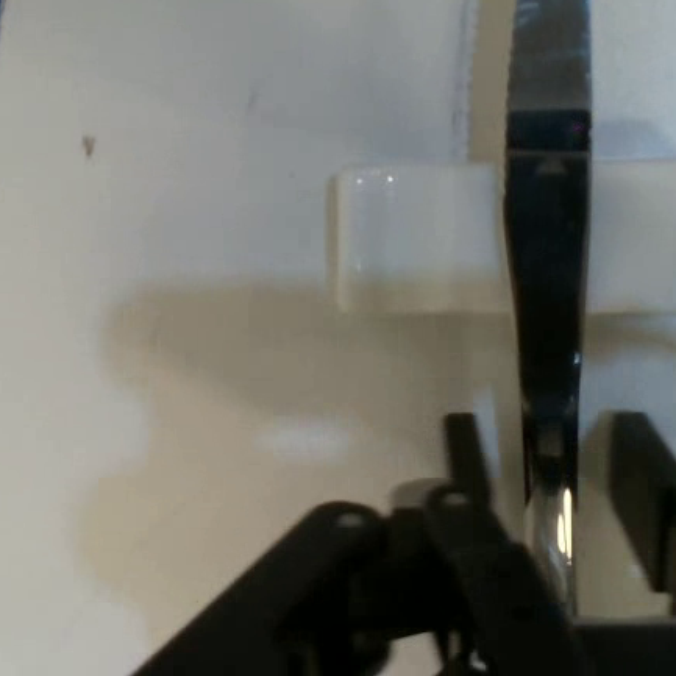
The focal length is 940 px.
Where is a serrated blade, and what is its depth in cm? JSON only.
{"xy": [548, 298], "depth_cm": 17.6}
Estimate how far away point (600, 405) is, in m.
0.198
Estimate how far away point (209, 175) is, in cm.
20.6
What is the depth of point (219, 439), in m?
0.209
